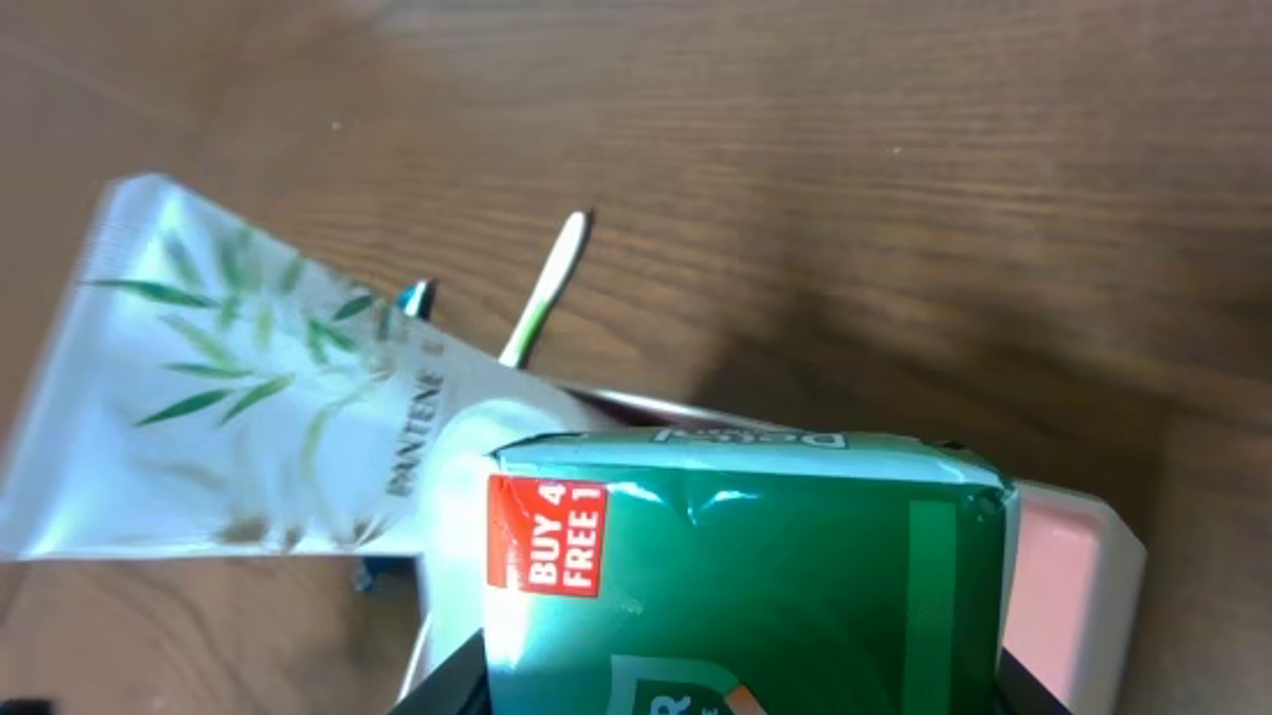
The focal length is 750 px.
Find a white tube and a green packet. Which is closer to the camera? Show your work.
White tube: pixel (243, 402), depth ≈ 16.1 cm
Green packet: pixel (746, 586), depth ≈ 7.0 cm
Comparison: 7.0 < 16.1
Closer to the camera: green packet
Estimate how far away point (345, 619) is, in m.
0.42
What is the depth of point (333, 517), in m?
0.17
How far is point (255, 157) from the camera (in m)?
0.66
